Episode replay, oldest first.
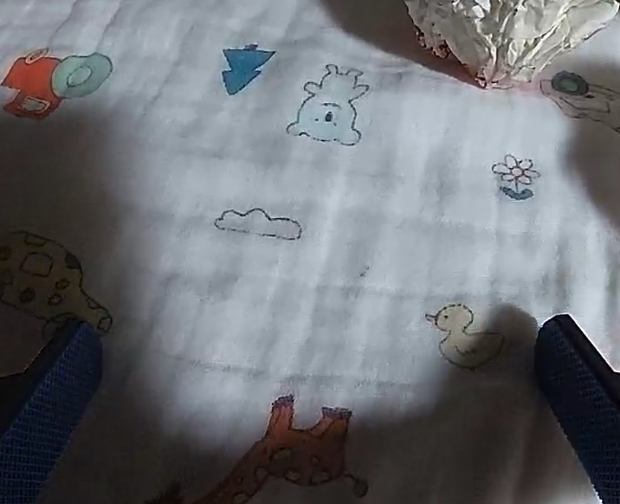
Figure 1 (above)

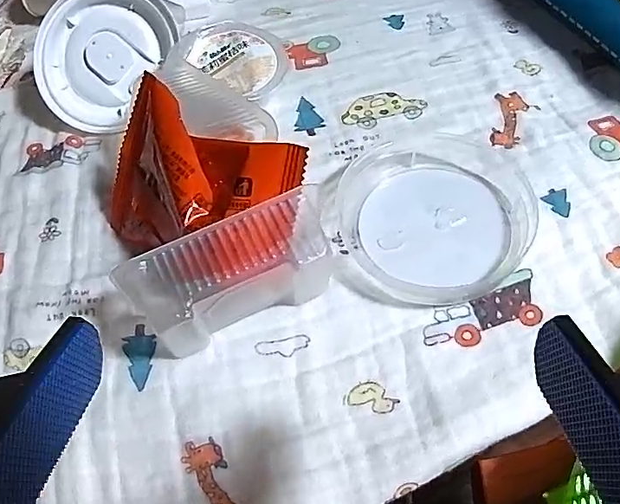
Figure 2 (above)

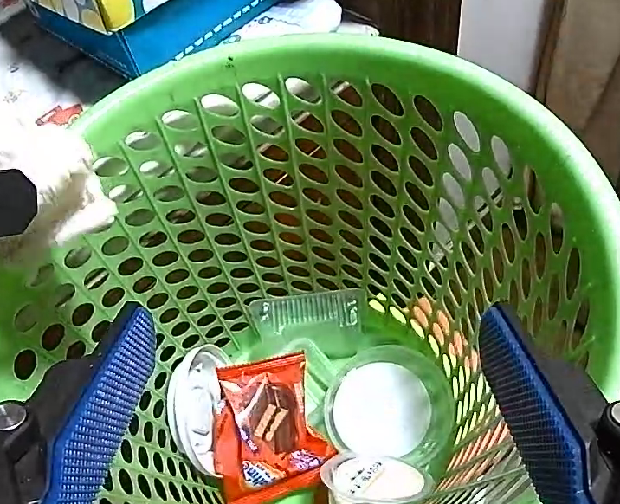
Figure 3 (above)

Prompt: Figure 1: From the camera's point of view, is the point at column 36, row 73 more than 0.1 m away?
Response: Yes

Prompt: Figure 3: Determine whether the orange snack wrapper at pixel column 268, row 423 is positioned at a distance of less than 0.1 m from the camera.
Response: No

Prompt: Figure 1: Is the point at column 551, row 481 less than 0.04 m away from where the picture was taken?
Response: No

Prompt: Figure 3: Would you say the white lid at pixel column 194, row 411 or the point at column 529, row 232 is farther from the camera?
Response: The white lid at pixel column 194, row 411, I'd say.

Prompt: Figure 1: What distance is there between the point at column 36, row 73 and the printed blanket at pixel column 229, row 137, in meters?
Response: I get 0.081 m.

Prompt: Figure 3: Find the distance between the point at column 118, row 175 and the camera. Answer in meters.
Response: It's roughly 0.266 m from the lens.

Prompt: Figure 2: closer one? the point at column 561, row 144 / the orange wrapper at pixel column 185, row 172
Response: The orange wrapper at pixel column 185, row 172 is closer.

